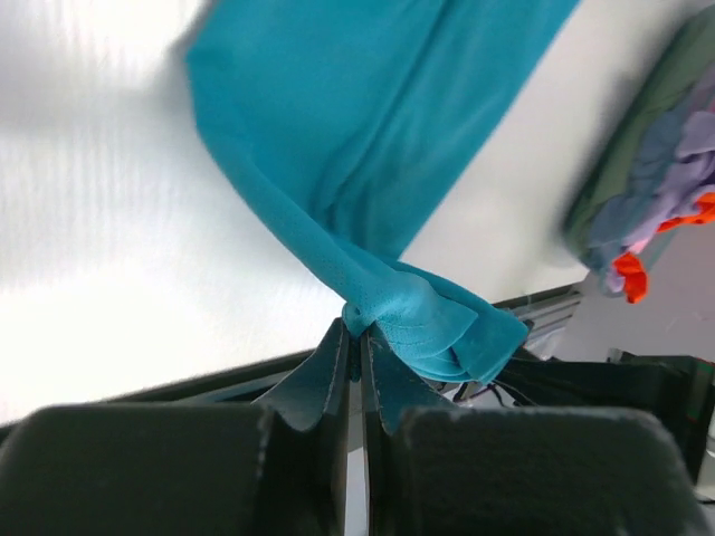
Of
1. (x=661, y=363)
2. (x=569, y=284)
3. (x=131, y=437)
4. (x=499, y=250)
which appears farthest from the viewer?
(x=569, y=284)

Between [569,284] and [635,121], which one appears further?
[569,284]

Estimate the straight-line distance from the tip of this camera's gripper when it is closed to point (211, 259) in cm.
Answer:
11.9

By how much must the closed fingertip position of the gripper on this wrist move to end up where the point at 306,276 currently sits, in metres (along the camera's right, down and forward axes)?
(-0.034, -0.016, 0.142)

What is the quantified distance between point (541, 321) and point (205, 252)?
61.2 centimetres

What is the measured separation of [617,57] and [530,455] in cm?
49.3

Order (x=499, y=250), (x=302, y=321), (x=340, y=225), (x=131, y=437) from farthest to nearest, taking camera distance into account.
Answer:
1. (x=499, y=250)
2. (x=302, y=321)
3. (x=340, y=225)
4. (x=131, y=437)

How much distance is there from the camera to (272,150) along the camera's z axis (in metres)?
0.22

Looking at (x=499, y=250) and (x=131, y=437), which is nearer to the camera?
(x=131, y=437)

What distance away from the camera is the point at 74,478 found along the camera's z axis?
0.099 ft

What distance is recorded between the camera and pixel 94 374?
8.92 inches

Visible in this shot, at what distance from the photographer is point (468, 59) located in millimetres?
264

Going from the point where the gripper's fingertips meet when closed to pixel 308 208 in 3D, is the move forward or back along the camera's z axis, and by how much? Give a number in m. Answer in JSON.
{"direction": "forward", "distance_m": 0.104}

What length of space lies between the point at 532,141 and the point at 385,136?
0.19 m

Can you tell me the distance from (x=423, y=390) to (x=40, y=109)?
0.543 ft

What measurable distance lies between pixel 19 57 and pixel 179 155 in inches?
2.47

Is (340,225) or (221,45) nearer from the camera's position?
(221,45)

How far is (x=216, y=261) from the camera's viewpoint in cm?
23.7

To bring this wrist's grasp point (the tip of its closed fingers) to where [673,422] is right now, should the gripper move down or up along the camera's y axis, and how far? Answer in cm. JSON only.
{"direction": "down", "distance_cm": 5.4}

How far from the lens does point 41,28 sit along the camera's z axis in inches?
5.65

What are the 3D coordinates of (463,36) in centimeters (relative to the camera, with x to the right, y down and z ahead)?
(6.0, -13.9, 25.2)

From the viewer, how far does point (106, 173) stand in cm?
17.9

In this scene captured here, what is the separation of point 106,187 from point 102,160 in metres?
0.01

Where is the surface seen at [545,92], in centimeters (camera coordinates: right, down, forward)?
(15.3, -15.1, 36.0)

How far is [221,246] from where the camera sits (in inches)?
9.24

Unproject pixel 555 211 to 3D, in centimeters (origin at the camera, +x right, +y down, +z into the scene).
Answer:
(22.7, -7.4, 50.8)

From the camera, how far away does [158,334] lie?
23.9cm
